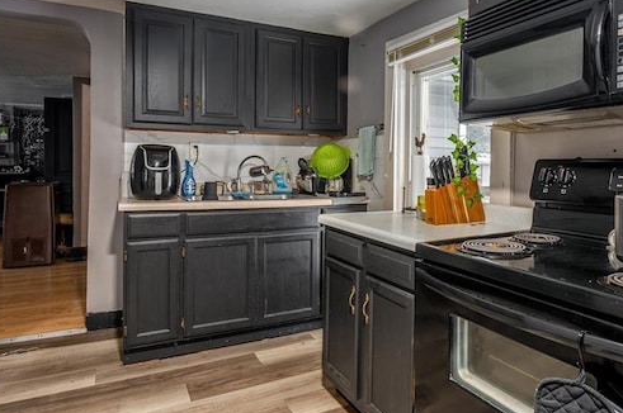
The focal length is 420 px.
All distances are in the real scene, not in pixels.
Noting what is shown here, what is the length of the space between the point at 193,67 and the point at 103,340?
196 centimetres

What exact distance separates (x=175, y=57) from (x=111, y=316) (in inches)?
75.4

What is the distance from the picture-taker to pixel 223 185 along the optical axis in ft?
10.9

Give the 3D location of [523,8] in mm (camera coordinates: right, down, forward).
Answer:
(737, -691, 1385)

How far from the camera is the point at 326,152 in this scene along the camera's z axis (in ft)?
10.9

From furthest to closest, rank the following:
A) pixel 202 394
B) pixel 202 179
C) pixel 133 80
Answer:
1. pixel 202 179
2. pixel 133 80
3. pixel 202 394

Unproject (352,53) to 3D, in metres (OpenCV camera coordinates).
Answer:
(0.34, -1.27, 3.38)

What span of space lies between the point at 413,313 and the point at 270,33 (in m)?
2.48

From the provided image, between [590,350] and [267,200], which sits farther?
[267,200]

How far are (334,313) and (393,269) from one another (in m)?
0.58

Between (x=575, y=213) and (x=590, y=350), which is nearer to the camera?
(x=590, y=350)

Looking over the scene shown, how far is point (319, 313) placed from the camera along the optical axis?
304cm

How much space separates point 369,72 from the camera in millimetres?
3133

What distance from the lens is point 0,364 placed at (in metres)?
2.60

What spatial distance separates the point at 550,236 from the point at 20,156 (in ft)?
29.3

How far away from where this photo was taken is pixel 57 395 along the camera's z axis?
2241 mm

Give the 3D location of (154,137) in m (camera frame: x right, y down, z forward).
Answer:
(-1.18, -0.52, 3.17)

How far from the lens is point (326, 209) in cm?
296

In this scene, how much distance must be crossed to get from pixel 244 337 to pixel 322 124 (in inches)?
67.5

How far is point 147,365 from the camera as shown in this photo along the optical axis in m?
2.57

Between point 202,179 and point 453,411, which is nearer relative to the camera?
point 453,411

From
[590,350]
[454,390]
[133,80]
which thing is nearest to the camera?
[590,350]

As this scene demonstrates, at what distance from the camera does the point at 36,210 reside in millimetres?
4999
